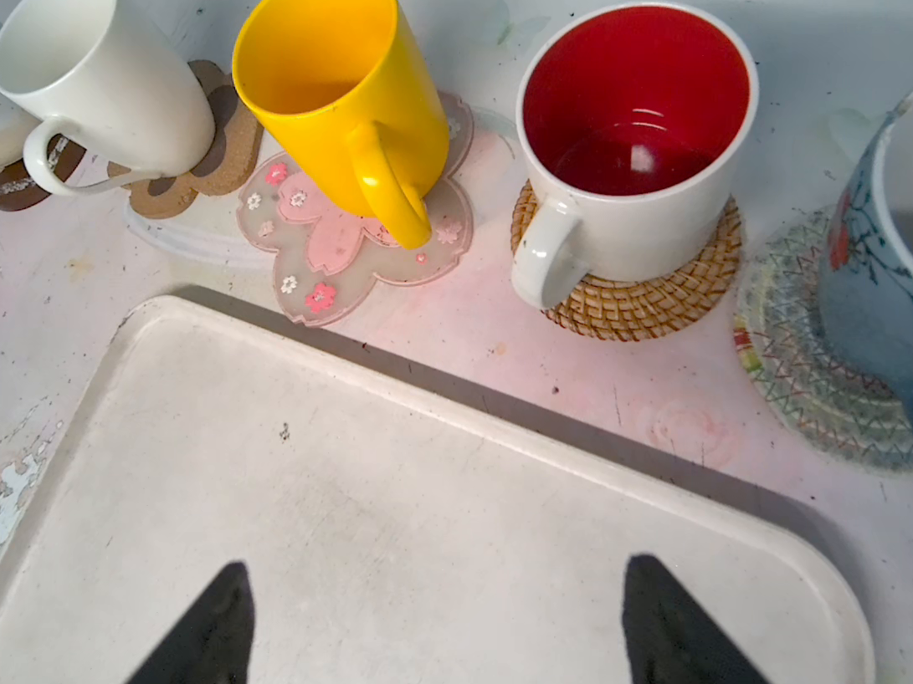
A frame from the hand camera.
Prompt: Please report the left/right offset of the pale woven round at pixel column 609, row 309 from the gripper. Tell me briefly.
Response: Close to 8.6 cm right.

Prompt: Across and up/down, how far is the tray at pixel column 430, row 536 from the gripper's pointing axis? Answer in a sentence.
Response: Go 0.1 cm right and 13.2 cm down.

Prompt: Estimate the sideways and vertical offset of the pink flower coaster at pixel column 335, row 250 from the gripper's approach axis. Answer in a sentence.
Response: Go 5.4 cm left and 5.5 cm down.

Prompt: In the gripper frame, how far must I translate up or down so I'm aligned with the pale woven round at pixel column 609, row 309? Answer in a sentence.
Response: It's 5.2 cm down.

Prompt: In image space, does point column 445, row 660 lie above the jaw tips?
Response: No.

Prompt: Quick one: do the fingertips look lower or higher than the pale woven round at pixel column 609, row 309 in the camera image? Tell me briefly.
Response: In the camera image, the fingertips appear lower than the pale woven round at pixel column 609, row 309.

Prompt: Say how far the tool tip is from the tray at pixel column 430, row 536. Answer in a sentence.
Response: I estimate 17.6 cm.

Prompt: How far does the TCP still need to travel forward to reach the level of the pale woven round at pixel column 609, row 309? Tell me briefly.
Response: Something like 17.0 cm.

